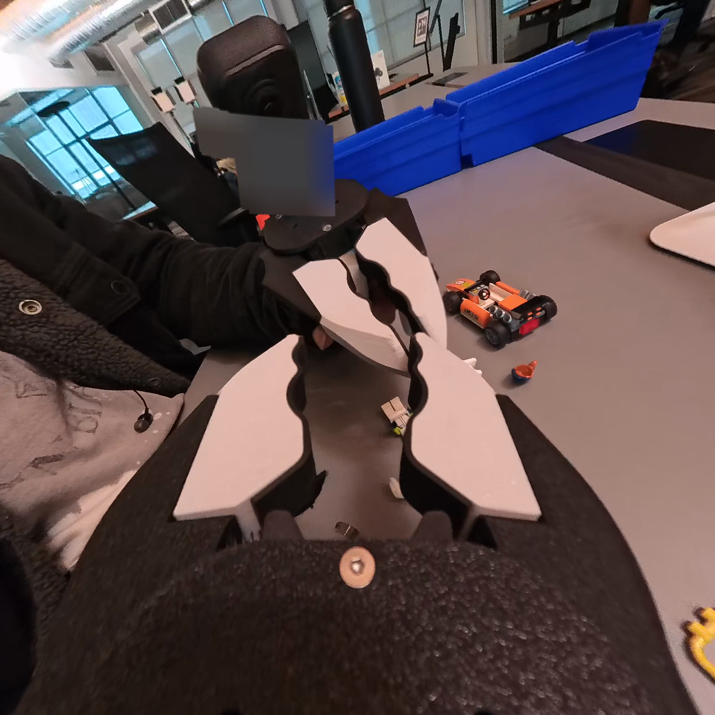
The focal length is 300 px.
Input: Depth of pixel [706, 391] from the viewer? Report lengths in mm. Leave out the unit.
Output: 176
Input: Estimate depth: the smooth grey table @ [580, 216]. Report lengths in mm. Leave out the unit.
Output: 344
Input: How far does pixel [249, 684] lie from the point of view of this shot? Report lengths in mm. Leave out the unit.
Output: 38
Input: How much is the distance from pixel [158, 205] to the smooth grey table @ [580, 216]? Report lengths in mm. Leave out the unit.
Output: 1086
